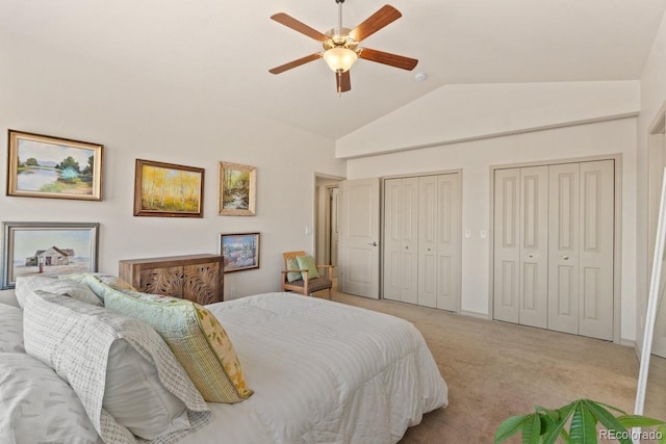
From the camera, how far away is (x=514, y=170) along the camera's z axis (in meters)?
4.08

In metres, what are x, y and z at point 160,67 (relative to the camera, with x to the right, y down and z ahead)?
(-1.65, -1.49, 3.12)

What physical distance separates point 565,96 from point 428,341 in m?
3.06

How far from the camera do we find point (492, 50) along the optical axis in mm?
3066

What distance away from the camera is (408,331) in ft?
6.46

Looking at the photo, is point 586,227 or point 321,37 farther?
point 586,227

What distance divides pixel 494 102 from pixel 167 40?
143 inches

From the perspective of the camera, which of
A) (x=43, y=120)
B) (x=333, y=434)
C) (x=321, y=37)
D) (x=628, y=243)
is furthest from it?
(x=628, y=243)

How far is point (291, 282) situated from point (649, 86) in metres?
4.20

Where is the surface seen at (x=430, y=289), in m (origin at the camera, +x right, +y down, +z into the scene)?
(1.43, 1.00, 4.79)

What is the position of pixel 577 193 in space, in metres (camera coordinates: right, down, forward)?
(2.78, -0.32, 3.70)

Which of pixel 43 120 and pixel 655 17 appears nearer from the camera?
pixel 655 17

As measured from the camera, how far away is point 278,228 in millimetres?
4688

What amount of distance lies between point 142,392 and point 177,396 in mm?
108

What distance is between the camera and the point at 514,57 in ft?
10.3

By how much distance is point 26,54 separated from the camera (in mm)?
2568

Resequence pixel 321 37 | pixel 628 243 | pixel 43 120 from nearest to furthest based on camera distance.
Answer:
pixel 321 37 → pixel 43 120 → pixel 628 243

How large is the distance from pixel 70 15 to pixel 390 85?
3.12 m

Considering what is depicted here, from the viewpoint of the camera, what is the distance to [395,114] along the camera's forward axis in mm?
4855

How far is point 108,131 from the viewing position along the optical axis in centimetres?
303

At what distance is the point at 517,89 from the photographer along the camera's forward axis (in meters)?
3.85

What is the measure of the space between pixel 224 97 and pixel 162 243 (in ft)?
5.95

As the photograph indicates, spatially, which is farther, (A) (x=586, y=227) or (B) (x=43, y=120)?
(A) (x=586, y=227)
